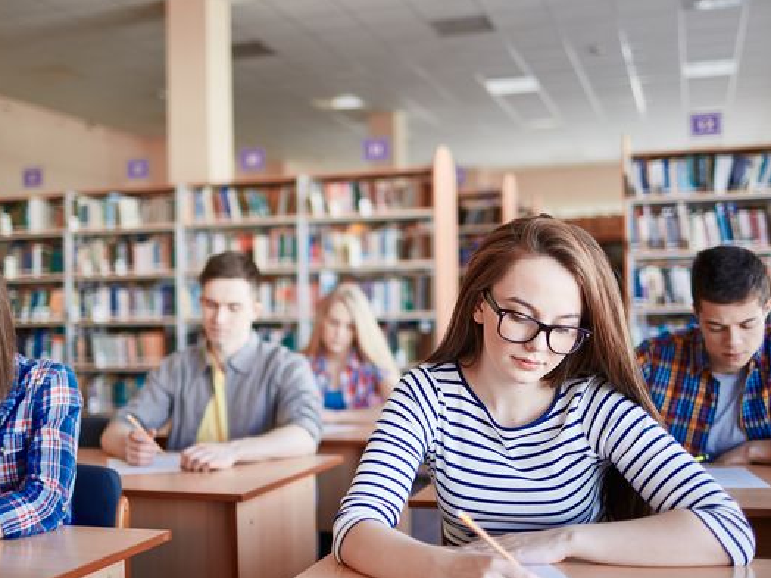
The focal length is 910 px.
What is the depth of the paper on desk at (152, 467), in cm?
287.5
